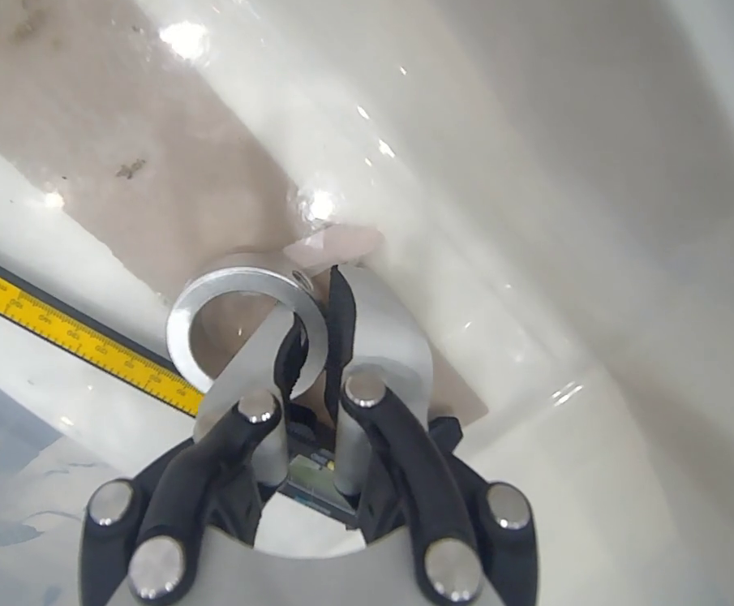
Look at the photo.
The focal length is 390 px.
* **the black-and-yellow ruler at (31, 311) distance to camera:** 0.106 m
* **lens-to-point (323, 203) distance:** 0.107 m
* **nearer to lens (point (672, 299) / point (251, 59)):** Point (251, 59)
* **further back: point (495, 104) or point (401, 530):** Point (495, 104)
